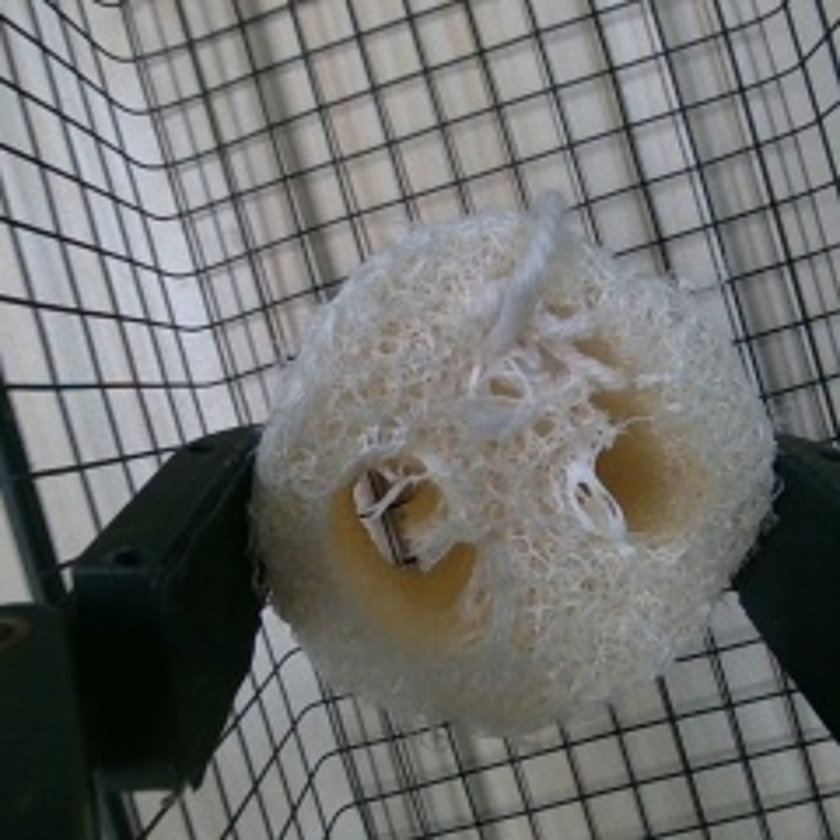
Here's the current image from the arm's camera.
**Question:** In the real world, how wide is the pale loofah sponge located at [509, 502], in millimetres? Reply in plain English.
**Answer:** The breadth of the pale loofah sponge located at [509, 502] is about 49 mm.

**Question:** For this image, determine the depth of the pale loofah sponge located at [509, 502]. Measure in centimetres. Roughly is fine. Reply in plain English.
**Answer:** The pale loofah sponge located at [509, 502] lies at roughly 7 cm from the camera.

